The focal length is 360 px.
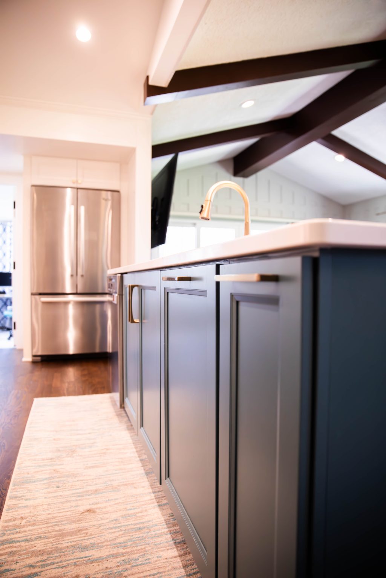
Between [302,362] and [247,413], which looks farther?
[247,413]

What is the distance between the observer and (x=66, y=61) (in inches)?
120

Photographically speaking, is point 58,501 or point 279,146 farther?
point 279,146

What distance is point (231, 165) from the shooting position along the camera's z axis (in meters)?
6.85

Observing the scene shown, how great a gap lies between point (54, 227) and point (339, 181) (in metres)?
5.23

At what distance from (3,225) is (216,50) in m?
6.74

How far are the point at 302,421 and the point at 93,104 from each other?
385 cm

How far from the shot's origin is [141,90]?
136 inches

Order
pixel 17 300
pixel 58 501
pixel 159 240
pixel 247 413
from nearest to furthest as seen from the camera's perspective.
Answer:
1. pixel 247 413
2. pixel 58 501
3. pixel 159 240
4. pixel 17 300

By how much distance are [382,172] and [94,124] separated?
4466 mm

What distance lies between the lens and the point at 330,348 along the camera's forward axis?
0.51 metres

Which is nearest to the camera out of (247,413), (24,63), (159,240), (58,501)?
(247,413)

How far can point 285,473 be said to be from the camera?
540mm

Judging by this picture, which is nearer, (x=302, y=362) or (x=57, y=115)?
(x=302, y=362)

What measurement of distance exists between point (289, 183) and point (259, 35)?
4.56 m

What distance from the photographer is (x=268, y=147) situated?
5.74 metres

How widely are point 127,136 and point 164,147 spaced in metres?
1.16

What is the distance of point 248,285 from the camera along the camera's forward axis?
64 cm

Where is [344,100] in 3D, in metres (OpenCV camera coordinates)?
(1.82, -2.27, 4.30)

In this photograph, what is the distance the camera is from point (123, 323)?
215 cm

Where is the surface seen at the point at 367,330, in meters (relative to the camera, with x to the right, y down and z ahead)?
(0.27, 0.06, 0.55)

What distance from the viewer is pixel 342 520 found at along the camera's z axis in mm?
539

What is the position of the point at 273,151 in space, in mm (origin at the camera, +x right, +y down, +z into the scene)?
(1259, -2161, 5602)
